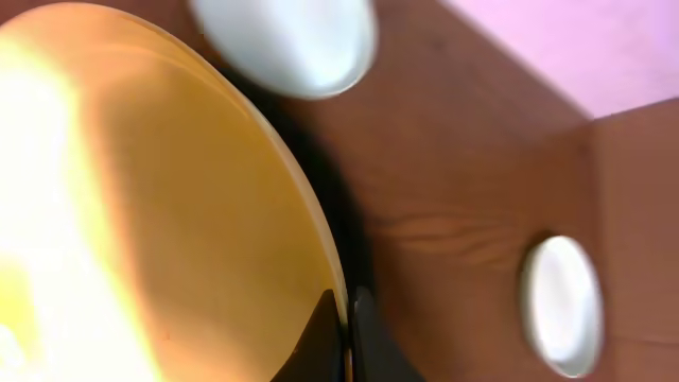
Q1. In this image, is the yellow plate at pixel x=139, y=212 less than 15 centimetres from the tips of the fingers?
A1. yes

